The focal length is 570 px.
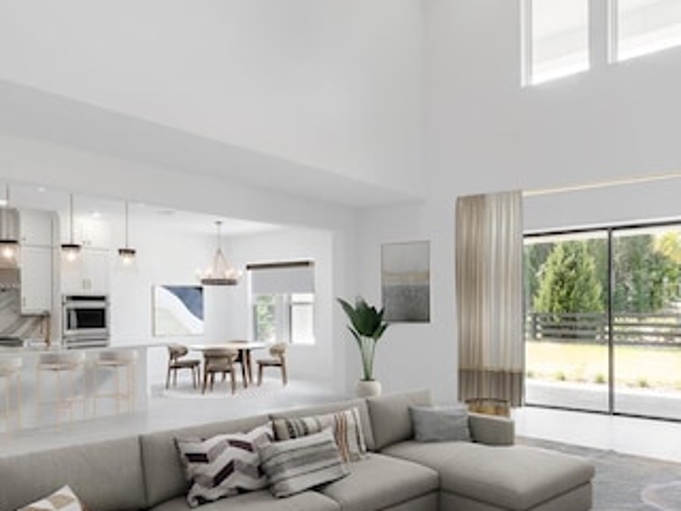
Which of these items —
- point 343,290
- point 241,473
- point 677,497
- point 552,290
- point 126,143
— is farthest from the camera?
point 343,290

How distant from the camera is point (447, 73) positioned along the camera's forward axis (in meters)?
7.40

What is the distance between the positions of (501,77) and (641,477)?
471cm

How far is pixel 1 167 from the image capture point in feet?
16.8

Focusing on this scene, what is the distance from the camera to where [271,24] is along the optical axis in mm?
5827

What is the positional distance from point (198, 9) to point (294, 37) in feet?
3.72

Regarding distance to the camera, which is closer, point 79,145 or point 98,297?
point 79,145

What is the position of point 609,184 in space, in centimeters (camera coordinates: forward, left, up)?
(592, -290, 74)

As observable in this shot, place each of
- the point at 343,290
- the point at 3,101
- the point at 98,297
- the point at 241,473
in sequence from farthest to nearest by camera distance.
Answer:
the point at 98,297, the point at 343,290, the point at 3,101, the point at 241,473

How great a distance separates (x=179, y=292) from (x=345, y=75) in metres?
6.89

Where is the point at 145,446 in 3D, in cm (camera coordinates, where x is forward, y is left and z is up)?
(297, 100, -100)

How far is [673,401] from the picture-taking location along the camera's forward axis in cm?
604

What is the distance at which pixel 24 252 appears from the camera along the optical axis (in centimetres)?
910

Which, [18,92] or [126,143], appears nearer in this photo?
[18,92]

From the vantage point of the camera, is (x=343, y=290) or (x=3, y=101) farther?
(x=343, y=290)

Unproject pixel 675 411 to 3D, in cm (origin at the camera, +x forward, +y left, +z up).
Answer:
(598, -383, -179)

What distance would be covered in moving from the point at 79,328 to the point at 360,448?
7470mm

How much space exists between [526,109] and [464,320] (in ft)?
8.44

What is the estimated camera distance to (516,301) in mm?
6476

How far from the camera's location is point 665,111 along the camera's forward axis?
5466 mm

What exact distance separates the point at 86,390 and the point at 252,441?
5.00m

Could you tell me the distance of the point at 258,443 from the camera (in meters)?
3.11

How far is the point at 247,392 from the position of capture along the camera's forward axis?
901 centimetres
